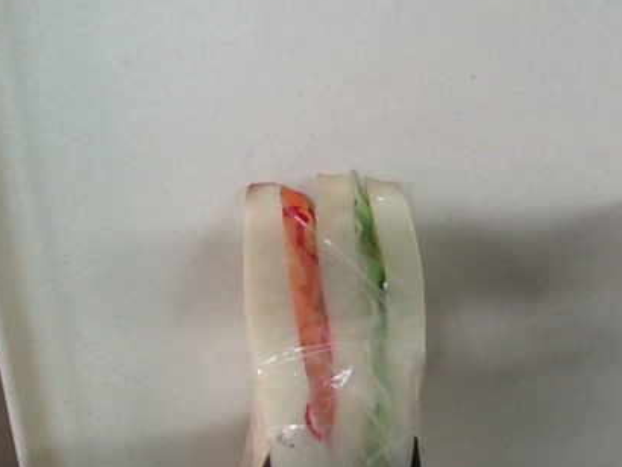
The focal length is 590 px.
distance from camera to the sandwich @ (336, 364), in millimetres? 130 millimetres
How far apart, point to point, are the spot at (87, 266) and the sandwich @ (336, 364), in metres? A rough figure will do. 0.10 metres
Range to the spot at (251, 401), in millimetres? 197 millimetres
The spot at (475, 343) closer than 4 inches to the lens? no
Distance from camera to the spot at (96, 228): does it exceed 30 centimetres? no
